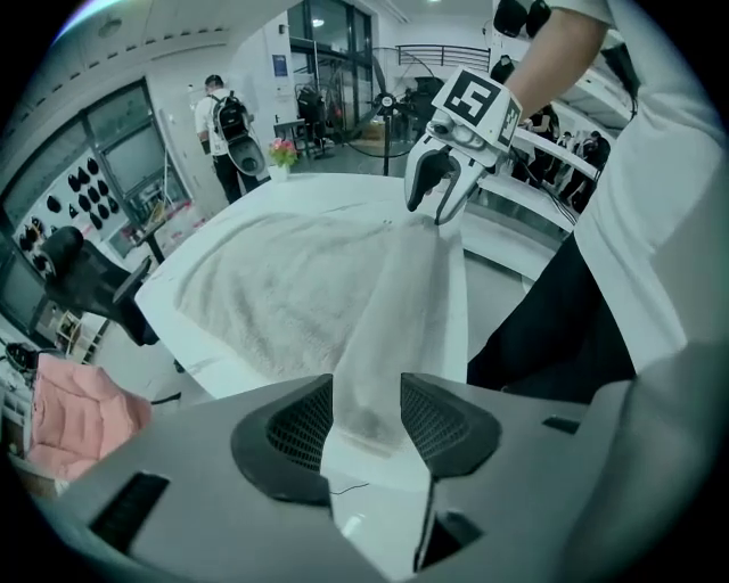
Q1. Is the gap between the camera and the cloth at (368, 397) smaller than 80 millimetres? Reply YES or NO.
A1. NO

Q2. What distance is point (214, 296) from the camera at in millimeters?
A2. Its depth is about 230 millimetres.

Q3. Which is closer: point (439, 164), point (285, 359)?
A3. Point (285, 359) is closest.

